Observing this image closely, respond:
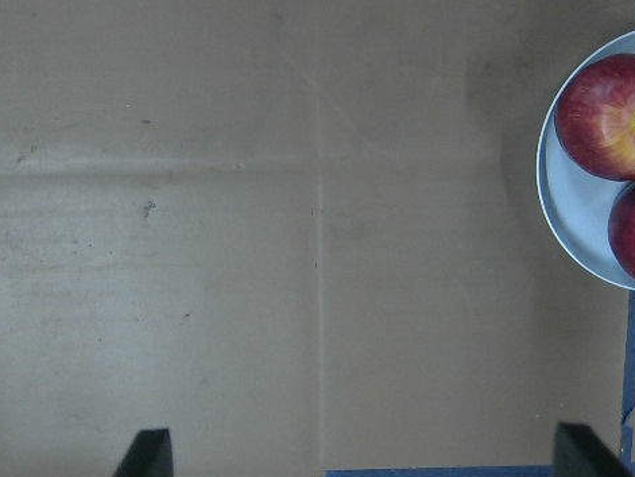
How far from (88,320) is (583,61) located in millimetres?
393

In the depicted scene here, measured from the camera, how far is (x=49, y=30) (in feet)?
1.363

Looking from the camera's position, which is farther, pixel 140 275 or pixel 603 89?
pixel 140 275

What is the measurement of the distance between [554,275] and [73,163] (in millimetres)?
350

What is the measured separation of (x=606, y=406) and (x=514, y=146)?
0.208 meters

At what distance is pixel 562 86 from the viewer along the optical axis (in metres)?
0.400

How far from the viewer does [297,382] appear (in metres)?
0.463

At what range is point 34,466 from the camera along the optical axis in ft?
1.547

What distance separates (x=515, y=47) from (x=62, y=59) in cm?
30.9

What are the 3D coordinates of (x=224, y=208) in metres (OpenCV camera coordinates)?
(-0.066, -0.021, 0.439)

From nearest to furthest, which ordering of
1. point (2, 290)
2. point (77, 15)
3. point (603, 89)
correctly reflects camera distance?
point (603, 89), point (77, 15), point (2, 290)

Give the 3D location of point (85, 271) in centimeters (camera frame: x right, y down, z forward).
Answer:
(-16.5, 2.3, 44.5)

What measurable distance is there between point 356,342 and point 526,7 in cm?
26.3

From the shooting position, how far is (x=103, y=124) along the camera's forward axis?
42.7 centimetres

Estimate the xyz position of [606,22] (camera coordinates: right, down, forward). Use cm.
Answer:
(19.7, -14.8, 41.9)

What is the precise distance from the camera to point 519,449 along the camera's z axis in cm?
47.5

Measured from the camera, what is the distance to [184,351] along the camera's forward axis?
457 millimetres

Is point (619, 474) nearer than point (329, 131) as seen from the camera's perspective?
Yes

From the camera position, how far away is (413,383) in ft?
1.523

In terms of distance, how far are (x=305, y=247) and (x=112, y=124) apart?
0.158 m

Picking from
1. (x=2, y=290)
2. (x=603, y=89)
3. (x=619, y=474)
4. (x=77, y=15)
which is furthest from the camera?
(x=2, y=290)

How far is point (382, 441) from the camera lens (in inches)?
18.59

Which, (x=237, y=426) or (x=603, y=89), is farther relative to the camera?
(x=237, y=426)
